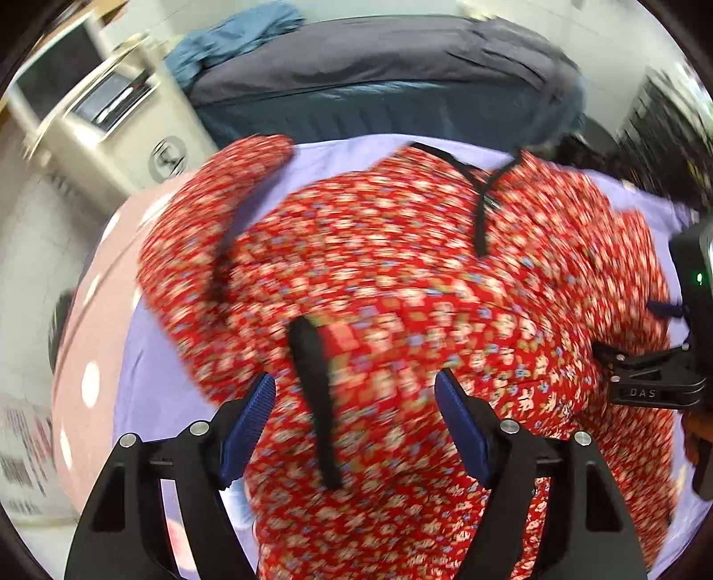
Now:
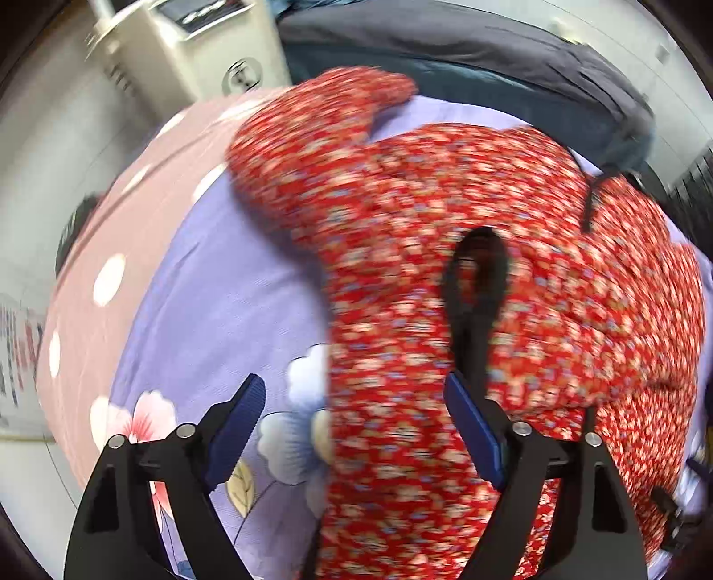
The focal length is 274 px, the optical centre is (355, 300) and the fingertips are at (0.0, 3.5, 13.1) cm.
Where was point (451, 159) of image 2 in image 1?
[308, 228]
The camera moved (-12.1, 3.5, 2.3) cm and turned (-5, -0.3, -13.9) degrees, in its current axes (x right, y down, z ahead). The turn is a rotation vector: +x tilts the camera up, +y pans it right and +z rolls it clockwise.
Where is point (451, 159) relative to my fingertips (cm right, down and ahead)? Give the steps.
Match in image 1: (308, 228)
Lens distortion: too large to triangulate
Depth ≈ 23.5 cm
Right of the camera ≈ 9.5 cm
Down from the camera ≈ -14.0 cm
From the fingertips = (right, down, depth) - fingertips = (9.5, -14.0, 23.5) - (0.0, 3.5, 13.1) = (9.5, -17.5, 10.4) cm
Between the fingers? no
